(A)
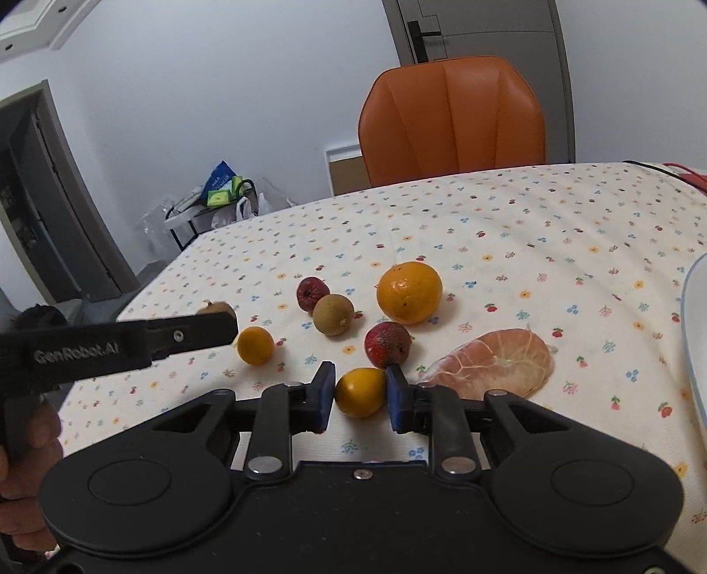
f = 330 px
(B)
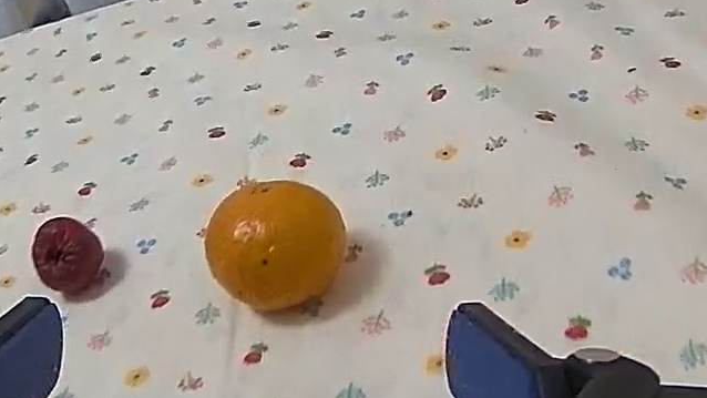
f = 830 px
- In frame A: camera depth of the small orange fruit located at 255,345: 20.2 centimeters.
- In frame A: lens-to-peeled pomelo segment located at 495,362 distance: 14.5 centimeters.
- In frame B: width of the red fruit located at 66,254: 2.4 centimeters.
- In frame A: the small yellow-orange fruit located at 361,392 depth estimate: 12.9 centimeters.
